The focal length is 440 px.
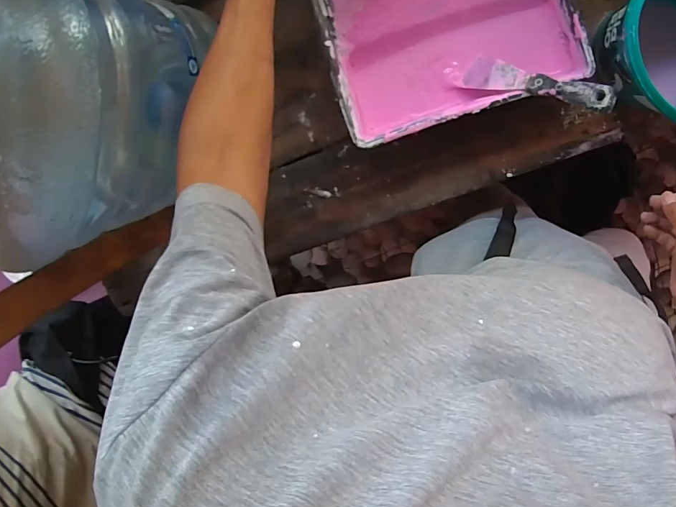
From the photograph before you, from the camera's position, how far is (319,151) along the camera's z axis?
1.883 feet

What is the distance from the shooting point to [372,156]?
555 mm

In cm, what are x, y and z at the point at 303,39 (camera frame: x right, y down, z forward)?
(-5.7, -26.0, 50.7)

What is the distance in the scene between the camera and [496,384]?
0.239 metres

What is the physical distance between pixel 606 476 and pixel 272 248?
0.516 m

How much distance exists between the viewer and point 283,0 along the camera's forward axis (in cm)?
48.4

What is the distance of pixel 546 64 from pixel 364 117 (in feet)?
0.753

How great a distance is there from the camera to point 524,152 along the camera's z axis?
50.9cm

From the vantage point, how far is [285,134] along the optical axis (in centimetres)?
58.0

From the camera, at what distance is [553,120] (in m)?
0.483

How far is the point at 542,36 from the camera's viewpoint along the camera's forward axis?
0.433 m

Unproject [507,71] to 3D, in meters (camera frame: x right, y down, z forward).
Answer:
(0.177, -0.201, 0.428)

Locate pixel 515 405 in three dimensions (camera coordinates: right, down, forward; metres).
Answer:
(0.102, 0.094, 0.241)

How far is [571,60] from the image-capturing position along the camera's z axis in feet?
1.401

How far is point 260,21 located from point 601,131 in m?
0.426

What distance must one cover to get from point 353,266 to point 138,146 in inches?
42.13
